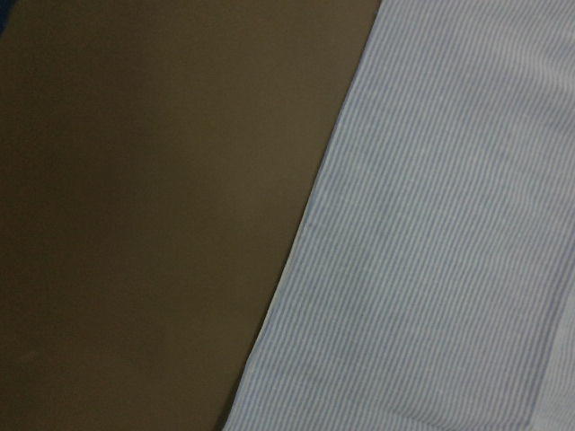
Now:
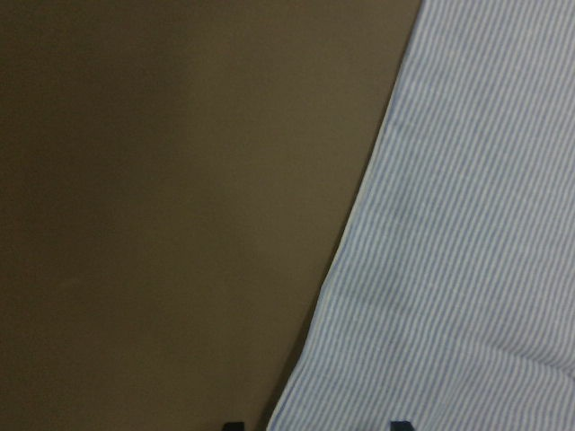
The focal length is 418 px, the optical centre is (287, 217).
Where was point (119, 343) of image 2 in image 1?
[70, 410]
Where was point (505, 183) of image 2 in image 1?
[400, 275]
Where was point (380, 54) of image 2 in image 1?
[300, 166]
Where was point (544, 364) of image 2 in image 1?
[431, 425]
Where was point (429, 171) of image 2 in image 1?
[338, 265]
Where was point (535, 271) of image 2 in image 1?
[424, 348]
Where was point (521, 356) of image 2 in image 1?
[412, 419]
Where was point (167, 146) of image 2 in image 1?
[117, 241]
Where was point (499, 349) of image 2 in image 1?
[394, 413]
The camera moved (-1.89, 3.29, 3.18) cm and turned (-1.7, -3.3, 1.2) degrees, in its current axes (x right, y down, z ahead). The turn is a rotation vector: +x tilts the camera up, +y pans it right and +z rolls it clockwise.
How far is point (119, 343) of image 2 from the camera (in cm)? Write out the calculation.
Match in image 1: (70, 410)
Lens distortion: small
Corrected for the turn = (70, 410) rotated by (1.7, 3.3, -1.2) degrees = (106, 394)
Shift in y = 394 - 343 = 51 px
Pixels from centre = 394 - 217 = 177 px
Depth = (focal length × move down - pixels from centre × move ahead) / shift = (418 × 3.29 - 177 × 3.18) / 51 = (1375.22 - 562.86) / 51 = 812.36 / 51 = 15.9 cm
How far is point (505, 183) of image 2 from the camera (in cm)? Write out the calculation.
Match in image 1: (400, 275)
Lens distortion: small
Corrected for the turn = (400, 275) rotated by (1.7, 3.3, -1.2) degrees = (427, 261)
Shift in x = 427 - 505 = -78 px
Pixels from centre = 427 - 287 = 140 px
Depth = (focal length × move right - pixels from centre × move ahead) / shift = (418 × (-1.89) - 140 × 3.18) / (-78) = (-790.02 - 445.2) / (-78) = -1235.22 / (-78) = 15.8 cm
